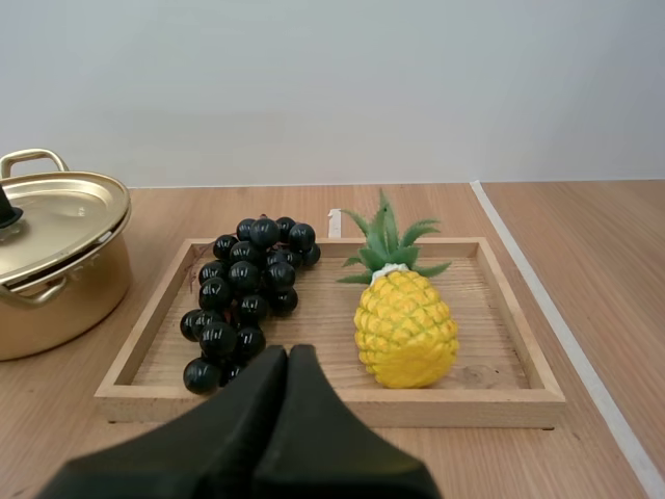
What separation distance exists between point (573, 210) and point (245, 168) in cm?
36.4

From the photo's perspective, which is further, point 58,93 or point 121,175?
point 121,175

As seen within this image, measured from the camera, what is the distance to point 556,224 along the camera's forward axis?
40.0cm

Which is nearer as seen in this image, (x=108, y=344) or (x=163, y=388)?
(x=163, y=388)

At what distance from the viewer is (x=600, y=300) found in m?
0.311

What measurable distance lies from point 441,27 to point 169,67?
0.274 meters

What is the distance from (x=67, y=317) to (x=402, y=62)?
1.210ft

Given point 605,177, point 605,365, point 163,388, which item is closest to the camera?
point 163,388

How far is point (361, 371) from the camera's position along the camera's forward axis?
254 mm

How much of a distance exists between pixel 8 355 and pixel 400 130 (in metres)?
0.398

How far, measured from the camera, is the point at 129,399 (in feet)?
0.745

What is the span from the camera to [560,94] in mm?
418

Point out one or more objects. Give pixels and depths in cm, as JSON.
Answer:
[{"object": "yellow pineapple", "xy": [404, 325], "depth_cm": 21.1}, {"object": "wooden tray", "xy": [312, 331], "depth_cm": 28.3}, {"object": "gold pot", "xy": [52, 261], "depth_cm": 24.5}]

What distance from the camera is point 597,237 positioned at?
0.380 m

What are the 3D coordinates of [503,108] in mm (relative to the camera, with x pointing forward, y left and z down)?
(428, -180, -155)

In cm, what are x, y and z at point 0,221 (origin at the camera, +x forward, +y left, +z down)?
(27.7, 23.3, -2.2)

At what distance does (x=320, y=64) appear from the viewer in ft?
1.332

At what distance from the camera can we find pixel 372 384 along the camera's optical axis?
0.246 m
